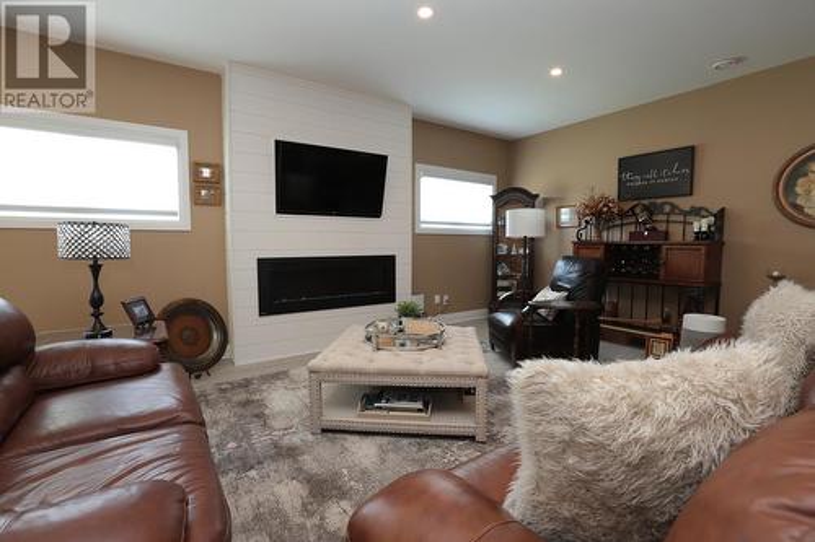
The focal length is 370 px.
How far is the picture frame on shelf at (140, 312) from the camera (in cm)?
263.9
